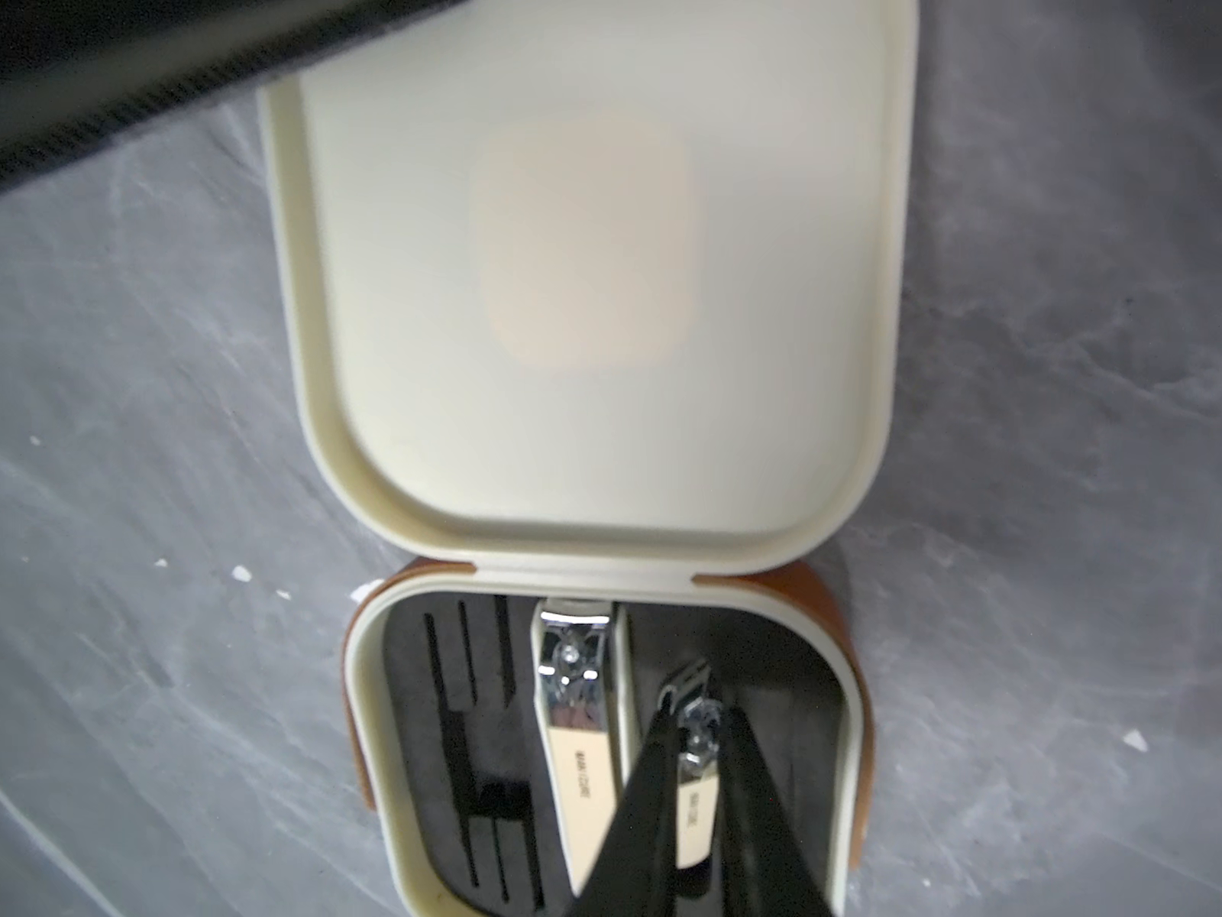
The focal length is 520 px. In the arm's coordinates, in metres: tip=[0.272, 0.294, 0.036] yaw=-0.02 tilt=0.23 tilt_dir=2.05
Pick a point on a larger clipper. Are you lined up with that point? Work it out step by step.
Larger clipper: at (573, 715)
Going straight down, the gripper lands at: (677, 724)
Error right in the image ≈ -0.021 m
Error up in the image ≈ 0.000 m
Image right, in the arm's axes = (cos(yaw), sin(yaw)) = (cos(-0.02), sin(-0.02)) = (1.000, -0.020)
Image up, in the arm's axes = (-sin(yaw), cos(yaw)) = (0.020, 1.000)
Move = error right · image right + error up · image up = -0.021 · (1.000, -0.020) + 0.000 · (0.020, 1.000) = (-0.021, 0.000) m
Goal = tip + move = (0.272, 0.294) + (-0.021, 0.000) = (0.251, 0.294) m
Distance to move = √((-0.021)² + 0.000²) = 0.021 m
Lined up (within 0.02 m)? 0.021 ≥ 0.02, so no
